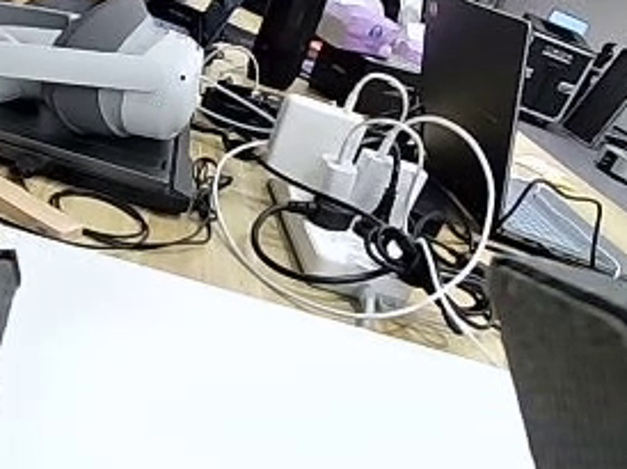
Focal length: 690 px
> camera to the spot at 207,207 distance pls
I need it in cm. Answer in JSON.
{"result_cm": 57.0}
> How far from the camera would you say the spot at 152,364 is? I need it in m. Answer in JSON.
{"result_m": 0.358}
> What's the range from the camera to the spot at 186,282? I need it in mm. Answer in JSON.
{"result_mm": 447}
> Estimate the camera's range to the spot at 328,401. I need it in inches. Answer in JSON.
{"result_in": 15.5}
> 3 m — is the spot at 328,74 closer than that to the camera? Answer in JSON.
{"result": true}
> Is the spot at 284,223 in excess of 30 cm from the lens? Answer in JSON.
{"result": true}
